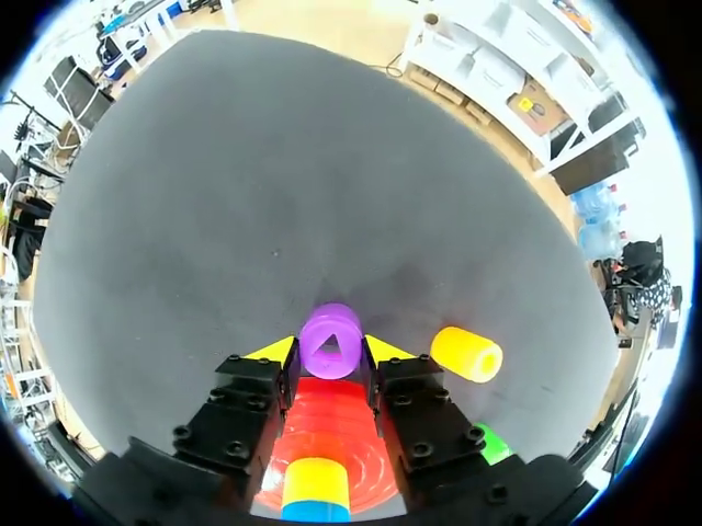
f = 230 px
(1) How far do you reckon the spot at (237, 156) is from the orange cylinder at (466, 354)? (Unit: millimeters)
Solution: Around 222 millimeters
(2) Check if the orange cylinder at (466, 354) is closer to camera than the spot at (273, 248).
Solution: Yes
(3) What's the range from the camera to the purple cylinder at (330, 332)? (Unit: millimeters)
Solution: Around 103 millimeters
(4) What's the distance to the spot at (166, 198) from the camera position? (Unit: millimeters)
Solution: Around 160 millimeters
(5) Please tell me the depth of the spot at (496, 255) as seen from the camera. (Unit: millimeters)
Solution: Around 169 millimeters
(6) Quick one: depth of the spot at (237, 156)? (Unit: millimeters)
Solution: Around 167 millimeters
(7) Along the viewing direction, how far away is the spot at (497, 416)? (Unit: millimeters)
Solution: Around 150 millimeters
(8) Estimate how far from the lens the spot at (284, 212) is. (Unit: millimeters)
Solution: Around 164 millimeters
